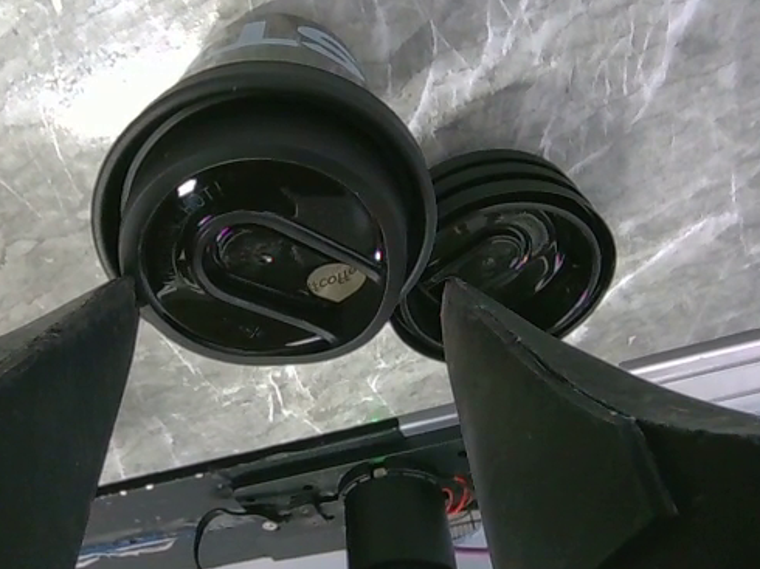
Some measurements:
The lidded coffee cup at x=266, y=222 is the target. Which way does the loose lid at x=514, y=255 have to move in the image to reach it, right or left? Answer: left
If the loose lid at x=514, y=255 is the reference, is the lidded coffee cup at x=266, y=222 closer to the camera or farther away? Answer: closer
